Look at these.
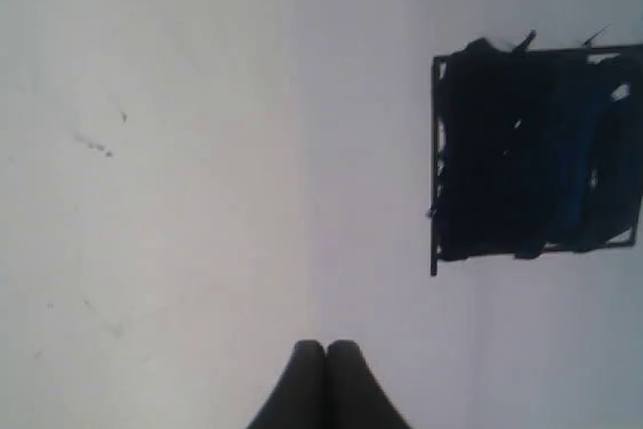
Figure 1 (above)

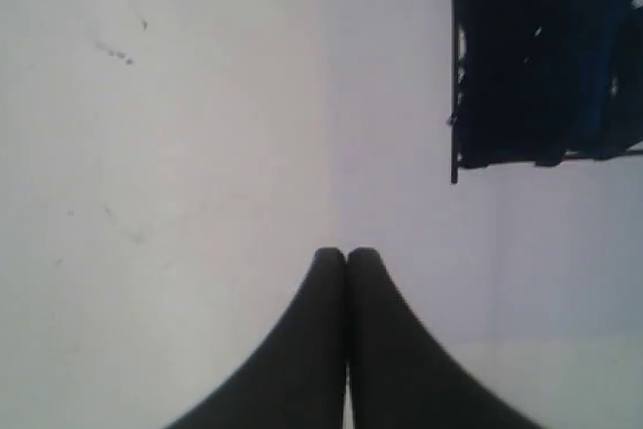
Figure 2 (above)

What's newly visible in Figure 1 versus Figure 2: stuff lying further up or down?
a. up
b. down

a

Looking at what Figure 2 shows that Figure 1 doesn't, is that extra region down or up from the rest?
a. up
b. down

b

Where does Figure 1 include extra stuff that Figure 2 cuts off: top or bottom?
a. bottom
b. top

b

